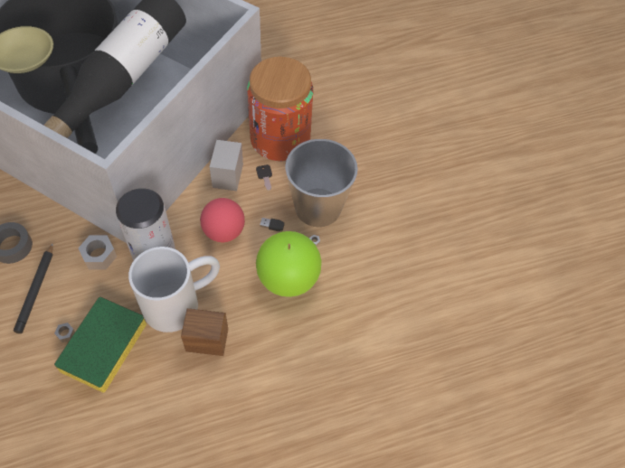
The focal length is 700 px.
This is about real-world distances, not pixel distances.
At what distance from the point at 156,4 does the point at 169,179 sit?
21.9 centimetres

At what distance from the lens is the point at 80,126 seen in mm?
832

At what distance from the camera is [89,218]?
895 mm

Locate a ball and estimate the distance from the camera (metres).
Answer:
(222,219), 0.854 metres

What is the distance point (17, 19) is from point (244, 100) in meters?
0.357

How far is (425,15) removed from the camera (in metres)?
1.132

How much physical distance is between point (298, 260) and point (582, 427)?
0.373 metres

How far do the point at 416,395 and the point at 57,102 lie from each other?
24.74 inches

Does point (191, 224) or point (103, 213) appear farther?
point (191, 224)

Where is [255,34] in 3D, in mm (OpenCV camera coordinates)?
(-74, -260, 907)

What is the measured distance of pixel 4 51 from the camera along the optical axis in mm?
916

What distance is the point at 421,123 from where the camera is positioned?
39.95 inches

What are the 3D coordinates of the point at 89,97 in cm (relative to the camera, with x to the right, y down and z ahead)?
(-26.6, -16.4, 82.8)

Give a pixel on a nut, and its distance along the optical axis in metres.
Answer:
[63, 328], 0.824 metres

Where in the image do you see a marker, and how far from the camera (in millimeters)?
[33, 291], 840 millimeters

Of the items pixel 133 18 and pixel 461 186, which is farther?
pixel 461 186

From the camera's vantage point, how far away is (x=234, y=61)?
891 millimetres

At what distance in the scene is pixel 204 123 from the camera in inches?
35.36

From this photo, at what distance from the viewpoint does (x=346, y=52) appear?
1082 mm

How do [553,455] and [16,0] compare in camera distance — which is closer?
[553,455]

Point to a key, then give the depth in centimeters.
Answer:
(265, 174), 95.2 centimeters
